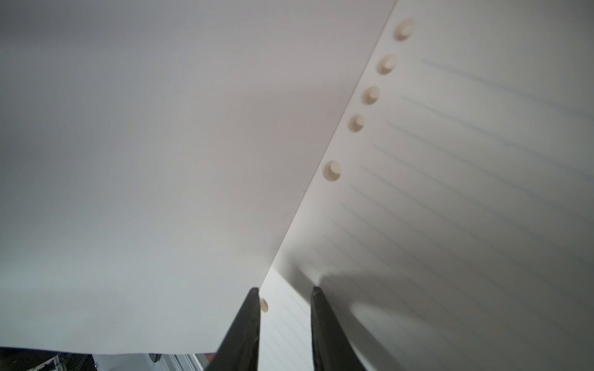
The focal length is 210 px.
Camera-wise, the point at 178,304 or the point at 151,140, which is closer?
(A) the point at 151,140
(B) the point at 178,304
(A) the point at 151,140
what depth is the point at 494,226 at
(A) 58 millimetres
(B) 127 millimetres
(A) 58 millimetres
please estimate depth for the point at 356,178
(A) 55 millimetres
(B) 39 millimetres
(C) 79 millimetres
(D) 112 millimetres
(C) 79 millimetres
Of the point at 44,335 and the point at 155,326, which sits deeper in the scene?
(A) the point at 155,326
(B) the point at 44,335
(A) the point at 155,326
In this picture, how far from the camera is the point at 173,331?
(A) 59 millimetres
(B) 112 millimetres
(B) 112 millimetres
